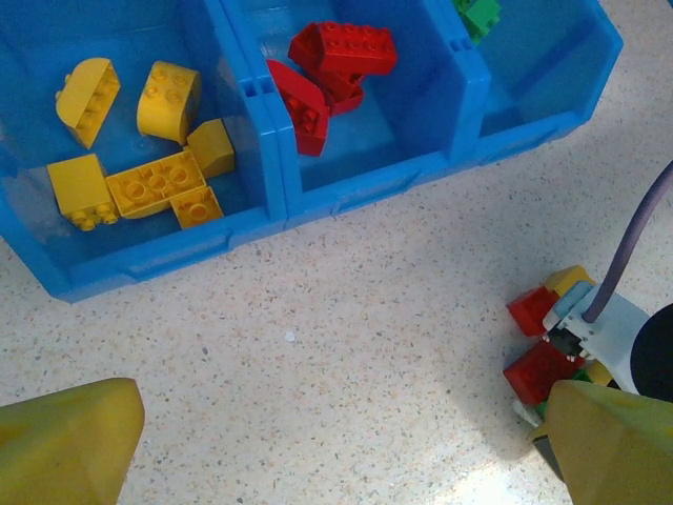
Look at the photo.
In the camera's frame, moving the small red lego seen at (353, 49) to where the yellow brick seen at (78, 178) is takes 8 in left, 4 in down and 2 in back.
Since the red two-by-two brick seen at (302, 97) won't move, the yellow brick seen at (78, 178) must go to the right in the image to meet it.
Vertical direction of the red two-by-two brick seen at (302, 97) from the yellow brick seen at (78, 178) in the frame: up
